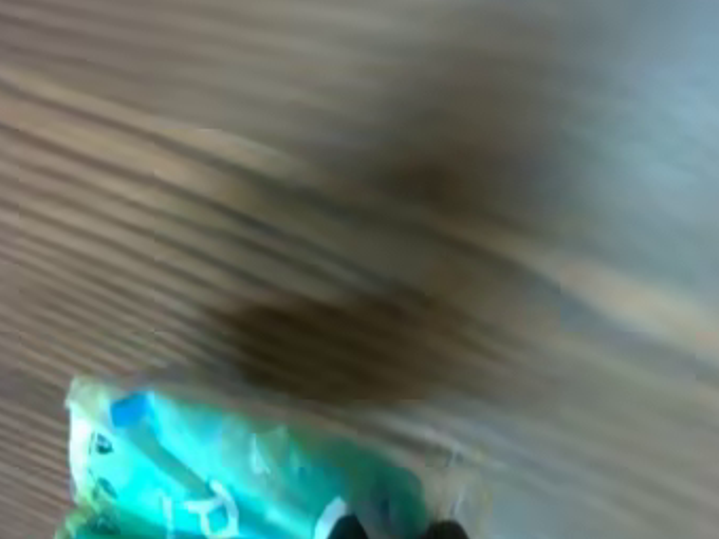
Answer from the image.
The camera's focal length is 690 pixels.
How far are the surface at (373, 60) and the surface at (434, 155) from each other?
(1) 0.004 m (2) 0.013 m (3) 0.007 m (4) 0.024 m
(4) 0.024 m
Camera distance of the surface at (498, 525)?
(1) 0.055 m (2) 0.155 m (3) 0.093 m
(2) 0.155 m
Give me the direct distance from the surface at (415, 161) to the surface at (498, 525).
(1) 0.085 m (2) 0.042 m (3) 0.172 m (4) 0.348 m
(1) 0.085 m
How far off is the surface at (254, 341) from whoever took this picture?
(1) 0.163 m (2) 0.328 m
(1) 0.163 m
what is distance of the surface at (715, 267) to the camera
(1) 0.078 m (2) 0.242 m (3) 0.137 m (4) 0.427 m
(3) 0.137 m
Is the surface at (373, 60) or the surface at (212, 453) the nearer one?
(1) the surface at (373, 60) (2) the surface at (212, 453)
(2) the surface at (212, 453)
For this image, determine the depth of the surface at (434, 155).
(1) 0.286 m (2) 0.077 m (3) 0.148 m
(3) 0.148 m
